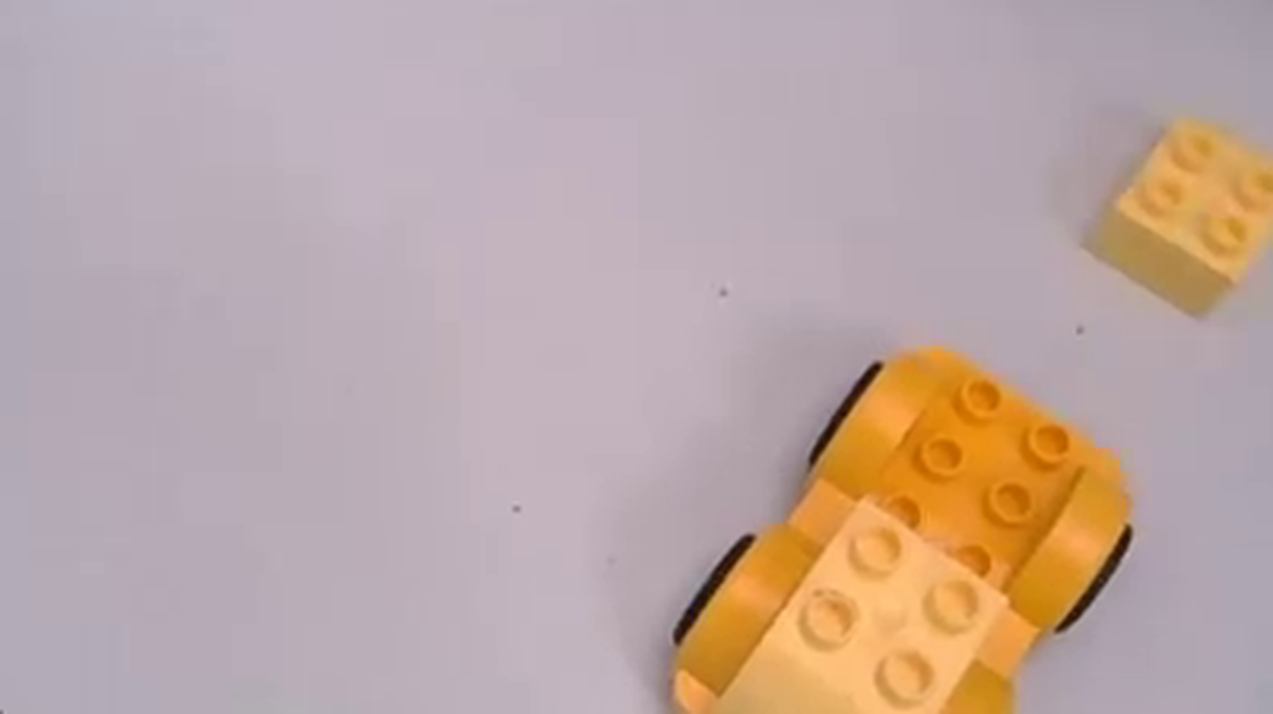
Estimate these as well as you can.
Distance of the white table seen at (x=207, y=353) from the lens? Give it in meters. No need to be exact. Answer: The camera is 0.28 meters from the white table seen at (x=207, y=353).
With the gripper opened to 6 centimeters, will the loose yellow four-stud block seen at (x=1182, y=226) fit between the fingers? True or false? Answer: True.
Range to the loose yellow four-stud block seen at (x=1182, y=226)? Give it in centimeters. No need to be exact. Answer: I'd estimate 28 centimeters.
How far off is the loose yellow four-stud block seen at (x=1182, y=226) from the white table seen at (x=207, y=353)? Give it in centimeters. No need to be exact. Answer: Best guess: 22 centimeters.
